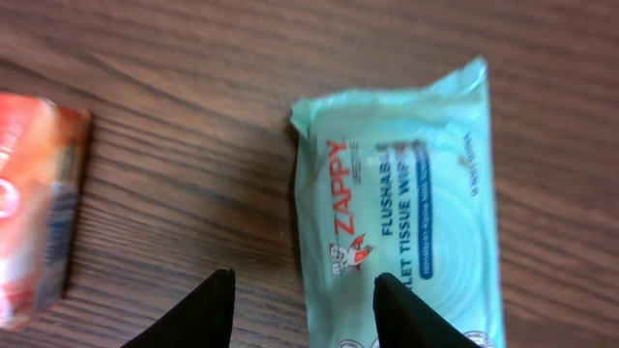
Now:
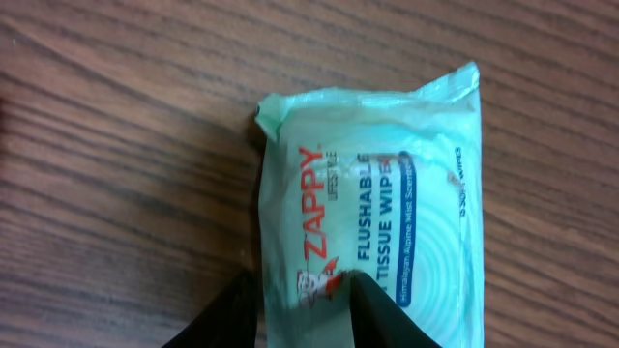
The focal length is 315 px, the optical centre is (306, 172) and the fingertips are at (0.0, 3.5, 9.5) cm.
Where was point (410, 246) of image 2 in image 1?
[428, 222]
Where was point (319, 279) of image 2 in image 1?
[348, 251]
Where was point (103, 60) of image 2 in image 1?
[167, 80]
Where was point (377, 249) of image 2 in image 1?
[399, 225]
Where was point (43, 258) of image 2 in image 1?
[127, 239]
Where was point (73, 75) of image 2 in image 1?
[145, 94]
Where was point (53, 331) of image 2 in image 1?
[137, 297]
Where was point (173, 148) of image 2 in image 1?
[222, 148]
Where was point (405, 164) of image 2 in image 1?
[419, 150]
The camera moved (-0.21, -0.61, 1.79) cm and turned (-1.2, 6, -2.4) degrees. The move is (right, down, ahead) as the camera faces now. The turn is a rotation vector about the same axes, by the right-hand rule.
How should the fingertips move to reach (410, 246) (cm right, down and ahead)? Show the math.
In image 1: (428, 222)
Lens distortion: small
Corrected for the turn = (428, 222) rotated by (1.2, -6, 2.4) degrees = (389, 218)
Shift in y = 218 - 246 = -28 px
Pixels from centre = 218 - 172 = 46 px
Depth = (focal length * move down - pixels from centre * move ahead) / shift = (315 * (-0.61) - 46 * 1.79) / (-28) = (-192.15 - 82.34) / (-28) = -274.49 / (-28) = 9.8 cm
Right of the camera = (x - centre x) * depth / focal length = (410 - 306) * 9.8 / 315 = 3.2 cm
Down from the camera = (y - centre y) * depth / focal length = (246 - 172) * 9.8 / 315 = 2.3 cm
From the fingertips = (right, down, depth) - fingertips = (3.2, 2.3, 9.8) - (0.0, 3.5, 9.5) = (3.2, -1.2, 0.3) cm
Between the fingers? maybe
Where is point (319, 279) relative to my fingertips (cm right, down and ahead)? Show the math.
In image 1: (348, 251)
Lens distortion: small
Corrected for the turn = (348, 251) rotated by (1.2, -6, 2.4) degrees = (311, 244)
Shift in y = 244 - 279 = -35 px
Pixels from centre = 244 - 172 = 72 px
Depth = (focal length * move down - pixels from centre * move ahead) / shift = (315 * (-0.61) - 72 * 1.79) / (-35) = (-192.15 - 128.88) / (-35) = -321.03 / (-35) = 9.2 cm
Right of the camera = (x - centre x) * depth / focal length = (319 - 306) * 9.2 / 315 = 0.4 cm
Down from the camera = (y - centre y) * depth / focal length = (279 - 172) * 9.2 / 315 = 3.1 cm
From the fingertips = (right, down, depth) - fingertips = (0.4, 3.1, 9.2) - (0.0, 3.5, 9.5) = (0.4, -0.4, -0.3) cm
Between the fingers? yes
